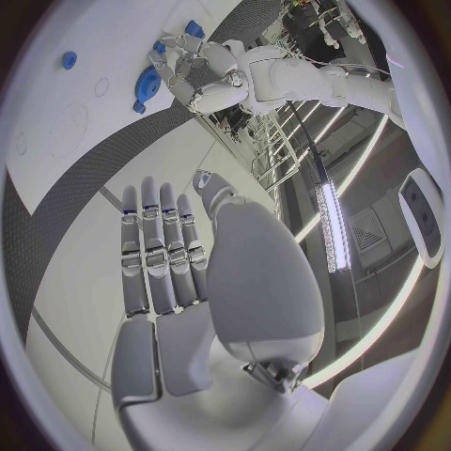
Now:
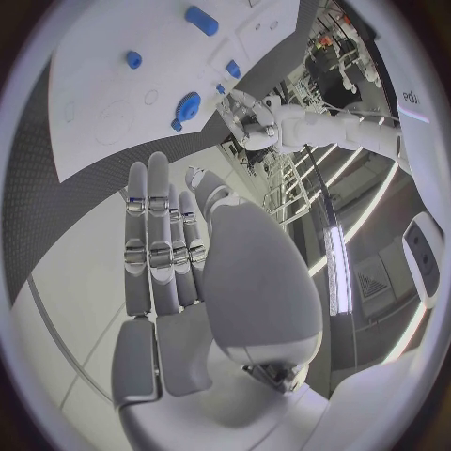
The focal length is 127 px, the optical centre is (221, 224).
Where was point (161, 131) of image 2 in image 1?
[123, 118]
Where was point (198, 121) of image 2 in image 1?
[164, 96]
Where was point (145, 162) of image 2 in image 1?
[114, 156]
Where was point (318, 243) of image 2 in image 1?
[311, 201]
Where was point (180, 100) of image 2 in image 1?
[137, 78]
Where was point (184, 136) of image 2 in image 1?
[153, 117]
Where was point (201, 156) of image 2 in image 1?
[180, 133]
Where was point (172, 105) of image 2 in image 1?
[129, 87]
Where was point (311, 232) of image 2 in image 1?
[302, 190]
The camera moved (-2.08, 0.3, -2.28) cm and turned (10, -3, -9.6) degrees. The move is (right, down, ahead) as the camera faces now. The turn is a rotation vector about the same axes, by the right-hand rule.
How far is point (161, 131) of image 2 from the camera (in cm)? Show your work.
Match in image 1: (123, 118)
Lens distortion: too large to triangulate
Depth by eye ≈ 22.2 cm
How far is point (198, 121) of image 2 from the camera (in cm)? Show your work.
Match in image 1: (164, 96)
Lens distortion: too large to triangulate
Depth by eye ≈ 30.6 cm
